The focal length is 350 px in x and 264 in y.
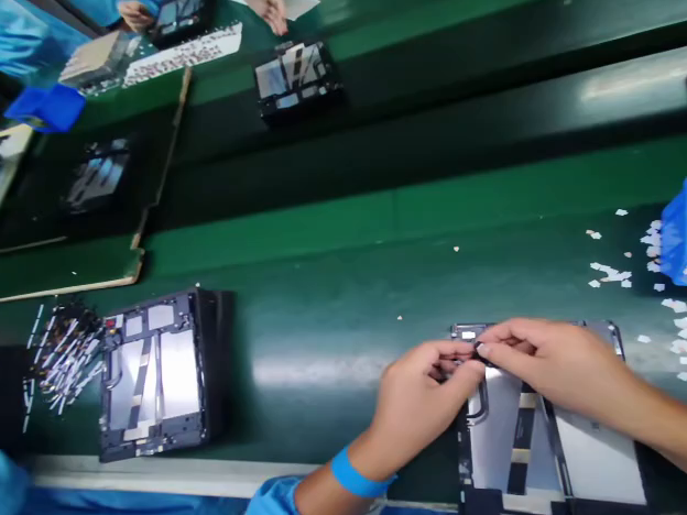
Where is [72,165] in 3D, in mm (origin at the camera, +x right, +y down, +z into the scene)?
(-575, -247, 850)

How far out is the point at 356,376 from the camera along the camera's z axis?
38.7cm

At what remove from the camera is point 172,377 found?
16.61 inches

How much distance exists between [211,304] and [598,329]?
0.456 metres

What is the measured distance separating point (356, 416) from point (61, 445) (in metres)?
0.493

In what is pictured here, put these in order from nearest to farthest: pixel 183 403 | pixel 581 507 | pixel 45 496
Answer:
pixel 581 507
pixel 183 403
pixel 45 496

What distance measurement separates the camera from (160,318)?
0.476m

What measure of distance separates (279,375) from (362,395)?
115 millimetres

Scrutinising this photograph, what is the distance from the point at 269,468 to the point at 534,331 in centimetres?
37.5

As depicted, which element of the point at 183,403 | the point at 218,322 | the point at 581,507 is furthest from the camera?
the point at 218,322

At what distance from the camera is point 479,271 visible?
40.6 cm

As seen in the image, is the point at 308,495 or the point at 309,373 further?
the point at 309,373

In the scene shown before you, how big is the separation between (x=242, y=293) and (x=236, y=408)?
0.205m

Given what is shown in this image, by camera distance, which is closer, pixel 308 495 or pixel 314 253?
pixel 308 495

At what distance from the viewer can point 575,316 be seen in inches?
13.39

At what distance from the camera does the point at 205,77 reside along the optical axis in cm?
83.6

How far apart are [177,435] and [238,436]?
69 mm

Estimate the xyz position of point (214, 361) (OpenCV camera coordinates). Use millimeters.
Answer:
(-162, 175, 433)

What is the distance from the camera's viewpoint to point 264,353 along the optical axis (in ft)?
1.485

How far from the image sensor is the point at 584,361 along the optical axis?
23.4 cm

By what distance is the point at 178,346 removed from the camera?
444 mm

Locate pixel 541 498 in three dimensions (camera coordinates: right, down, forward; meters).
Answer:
(0.168, 0.271, 0.246)
